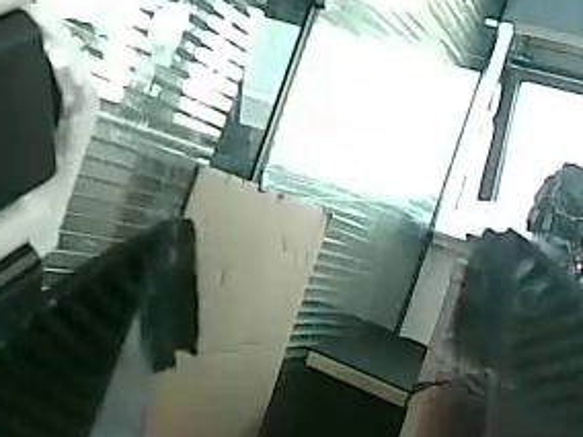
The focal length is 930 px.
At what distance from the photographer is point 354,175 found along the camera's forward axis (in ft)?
5.260

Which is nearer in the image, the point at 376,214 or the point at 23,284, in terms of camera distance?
the point at 23,284

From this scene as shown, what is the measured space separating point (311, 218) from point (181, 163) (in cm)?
36.0

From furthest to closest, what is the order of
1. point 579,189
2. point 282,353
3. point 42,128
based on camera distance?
point 282,353, point 579,189, point 42,128

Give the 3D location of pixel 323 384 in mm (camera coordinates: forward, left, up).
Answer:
(1661, -53, -283)

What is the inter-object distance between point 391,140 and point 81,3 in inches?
34.27

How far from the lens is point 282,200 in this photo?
1386mm

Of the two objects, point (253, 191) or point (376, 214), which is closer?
point (253, 191)

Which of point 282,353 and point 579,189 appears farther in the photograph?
point 282,353

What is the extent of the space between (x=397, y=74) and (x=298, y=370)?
530 millimetres

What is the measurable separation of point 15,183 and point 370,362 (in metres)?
1.531

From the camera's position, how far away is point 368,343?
1.810m

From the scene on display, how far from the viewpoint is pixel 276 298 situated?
141.5 centimetres

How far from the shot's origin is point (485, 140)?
2111 mm

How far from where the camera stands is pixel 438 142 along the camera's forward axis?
74.37 inches

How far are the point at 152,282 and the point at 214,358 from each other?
1.212m

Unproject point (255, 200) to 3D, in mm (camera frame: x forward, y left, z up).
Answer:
(1309, 50, 26)

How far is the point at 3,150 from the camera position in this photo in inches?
6.55

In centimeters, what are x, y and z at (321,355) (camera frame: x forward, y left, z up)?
(162.4, -4.9, -23.0)

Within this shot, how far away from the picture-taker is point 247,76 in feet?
4.048

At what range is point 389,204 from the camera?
5.817 feet

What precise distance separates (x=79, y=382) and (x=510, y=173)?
6.916 ft

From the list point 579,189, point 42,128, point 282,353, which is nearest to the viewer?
point 42,128
